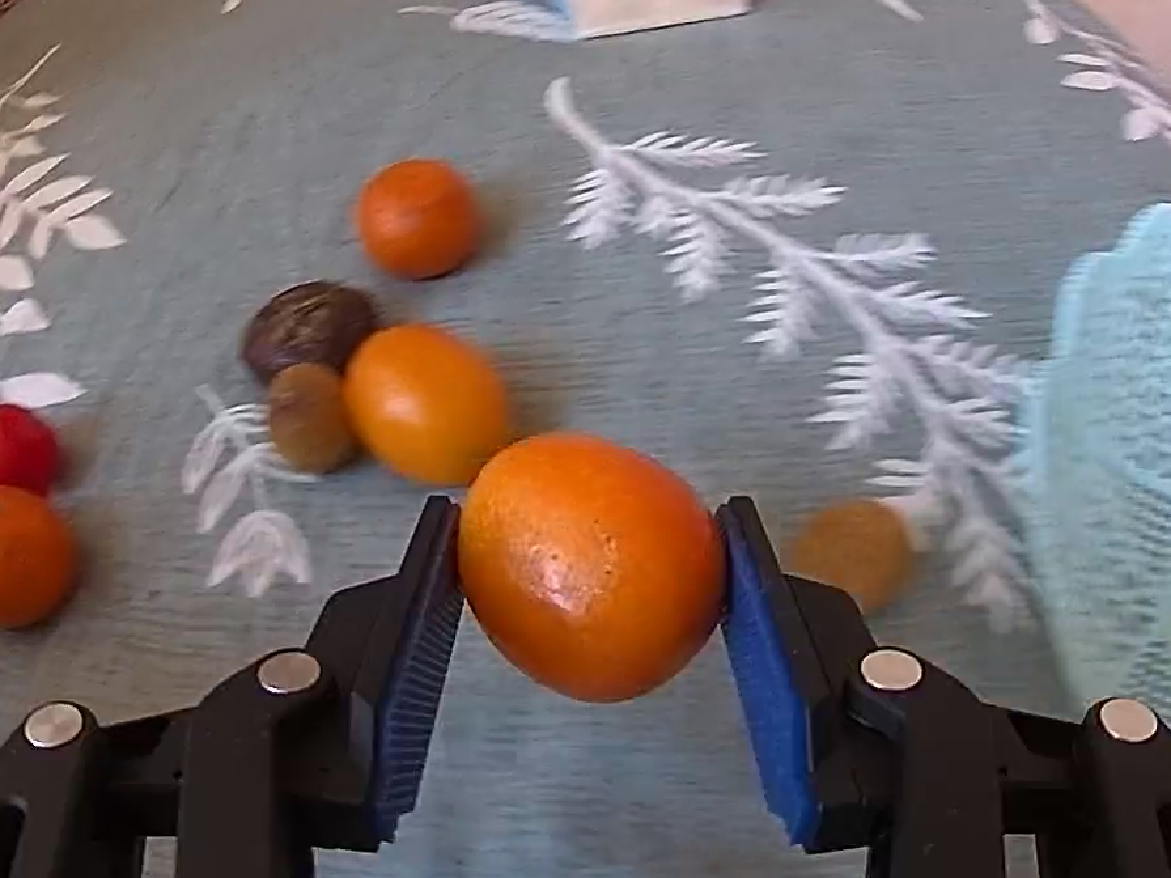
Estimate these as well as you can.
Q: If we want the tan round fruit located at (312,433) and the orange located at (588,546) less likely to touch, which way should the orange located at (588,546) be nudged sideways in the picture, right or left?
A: Right.
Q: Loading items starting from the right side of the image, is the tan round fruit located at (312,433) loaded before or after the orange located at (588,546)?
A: After.
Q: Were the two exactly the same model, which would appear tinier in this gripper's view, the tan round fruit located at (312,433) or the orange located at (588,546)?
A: The tan round fruit.
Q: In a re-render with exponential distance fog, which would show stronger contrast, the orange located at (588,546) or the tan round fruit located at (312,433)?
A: The orange.
